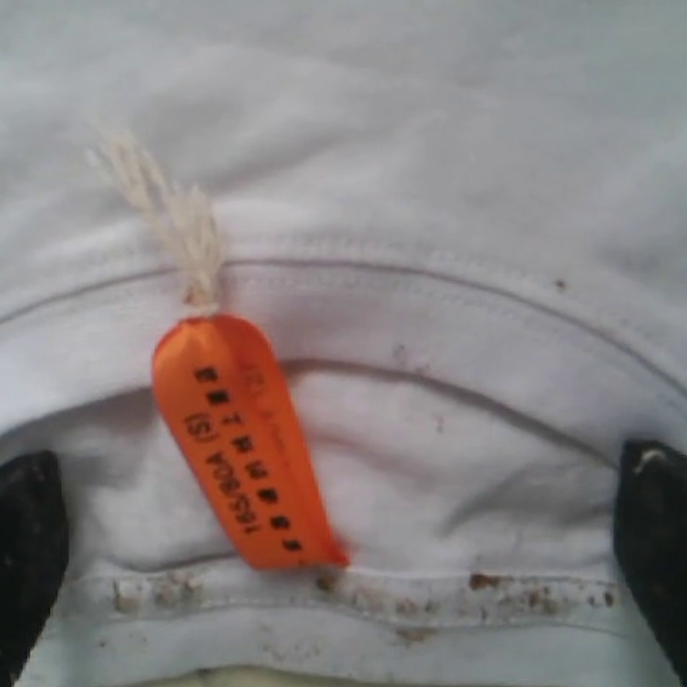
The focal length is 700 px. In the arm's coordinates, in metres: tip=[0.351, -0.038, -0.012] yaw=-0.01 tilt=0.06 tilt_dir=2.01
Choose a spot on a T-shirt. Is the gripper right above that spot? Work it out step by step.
T-shirt: pixel (504, 215)
Spot straight below the gripper: (341, 486)
Offset right in the picture ≈ 0.025 m
Offset up in the picture ≈ 0.048 m
Picture right, in the arm's axes = (cos(yaw), sin(yaw)) = (cos(-0.01), sin(-0.01)) = (1.000, -0.010)
Picture up, in the arm's axes = (-sin(yaw), cos(yaw)) = (0.010, 1.000)
Move = offset right * picture right + offset up * picture up = 0.025 * (1.000, -0.010) + 0.048 * (0.010, 1.000) = (0.025, 0.048) m
New position = tip + move = (0.351, -0.038) + (0.025, 0.048) = (0.376, 0.010) m
Length of the move = sqrt(0.025^2 + 0.048^2) = 0.054 m
Lined up (within 0.02 m)? 0.054 >= 0.02, so no
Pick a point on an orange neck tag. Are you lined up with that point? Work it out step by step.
Orange neck tag: pixel (221, 390)
Spot straight below the gripper: (341, 486)
Offset right in the picture ≈ -0.018 m
Offset up in the picture ≈ 0.025 m
Picture right, in the arm's axes = (cos(yaw), sin(yaw)) = (cos(-0.01), sin(-0.01)) = (1.000, -0.010)
Picture up, in the arm's axes = (-sin(yaw), cos(yaw)) = (0.010, 1.000)
Move = offset right * picture right + offset up * picture up = -0.018 * (1.000, -0.010) + 0.025 * (0.010, 1.000) = (-0.018, 0.025) m
New position = tip + move = (0.351, -0.038) + (-0.018, 0.025) = (0.333, -0.013) m
Length of the move = sqrt((-0.018)^2 + 0.025^2) = 0.031 m
Lined up (within 0.02 m)? 0.031 >= 0.02, so no
